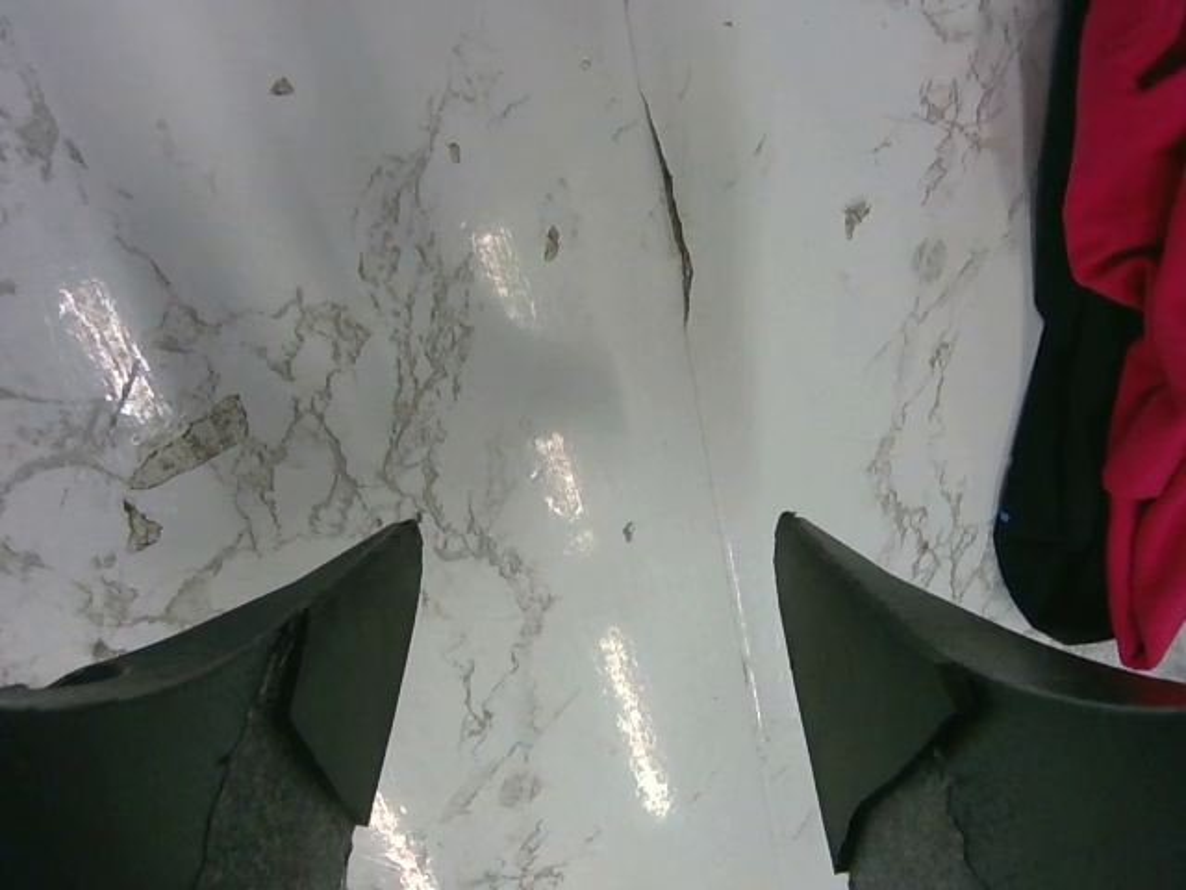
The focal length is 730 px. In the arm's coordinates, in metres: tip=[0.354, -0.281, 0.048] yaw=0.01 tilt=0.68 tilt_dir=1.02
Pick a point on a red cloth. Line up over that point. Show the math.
Red cloth: at (1125, 193)
Where the gripper would land: (540, 481)
Error right in the image ~ 0.151 m
Error up in the image ~ 0.067 m
Image right, in the arm's axes = (cos(yaw), sin(yaw)) = (cos(0.01), sin(0.01)) = (1.000, 0.010)
Image up, in the arm's axes = (-sin(yaw), cos(yaw)) = (-0.010, 1.000)
Move = error right * image right + error up * image up = 0.151 * (1.000, 0.010) + 0.067 * (-0.010, 1.000) = (0.150, 0.069) m
Goal = tip + move = (0.354, -0.281) + (0.150, 0.069) = (0.504, -0.212) m
Distance to move = sqrt(0.150**2 + 0.069**2) = 0.165 m
Lined up already (within 0.02 m)? 0.165 >= 0.02, so no
